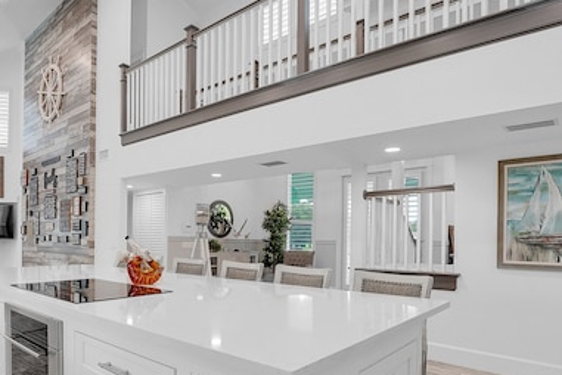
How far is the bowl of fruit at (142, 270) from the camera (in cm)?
241.2
